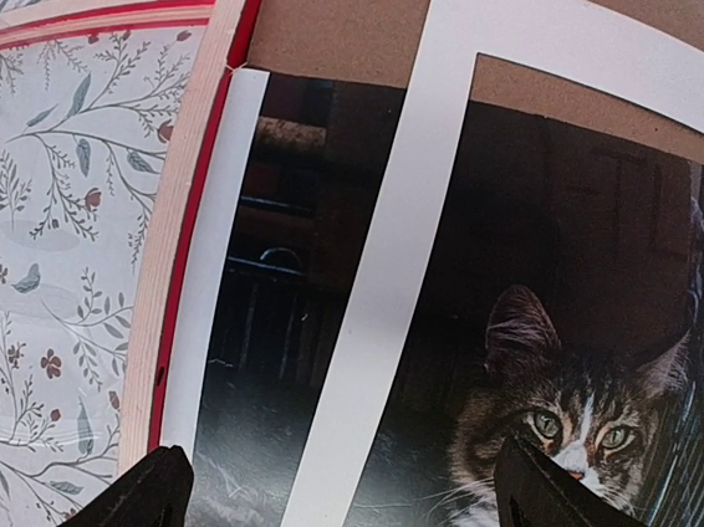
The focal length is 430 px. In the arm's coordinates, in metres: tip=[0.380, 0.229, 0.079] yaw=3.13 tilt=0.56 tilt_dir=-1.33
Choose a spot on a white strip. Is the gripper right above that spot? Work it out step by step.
White strip: at (248, 85)
Where the gripper would land: (365, 405)
Offset right in the picture ≈ -0.046 m
Offset up in the picture ≈ 0.134 m
Picture right, in the arm's axes = (cos(yaw), sin(yaw)) = (cos(3.13), sin(3.13)) = (-1.000, 0.012)
Picture up, in the arm's axes = (-sin(yaw), cos(yaw)) = (-0.012, -1.000)
Move = offset right × picture right + offset up × picture up = -0.046 × (-1.000, 0.012) + 0.134 × (-0.012, -1.000) = (0.044, -0.135) m
Goal = tip + move = (0.380, 0.229) + (0.044, -0.135) = (0.424, 0.094) m
Distance to move = √(0.044² + (-0.135)²) = 0.142 m
Lined up (within 0.02 m)? 0.142 ≥ 0.02, so no
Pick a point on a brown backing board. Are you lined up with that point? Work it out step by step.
Brown backing board: at (341, 19)
Where the gripper would land: (365, 405)
Offset right in the picture ≈ -0.004 m
Offset up in the picture ≈ 0.166 m
Picture right, in the arm's axes = (cos(yaw), sin(yaw)) = (cos(3.13), sin(3.13)) = (-1.000, 0.012)
Picture up, in the arm's axes = (-sin(yaw), cos(yaw)) = (-0.012, -1.000)
Move = offset right × picture right + offset up × picture up = -0.004 × (-1.000, 0.012) + 0.166 × (-0.012, -1.000) = (0.002, -0.166) m
Goal = tip + move = (0.380, 0.229) + (0.002, -0.166) = (0.382, 0.063) m
Distance to move = √(0.002² + (-0.166)²) = 0.166 m
Lined up (within 0.02 m)? 0.166 ≥ 0.02, so no
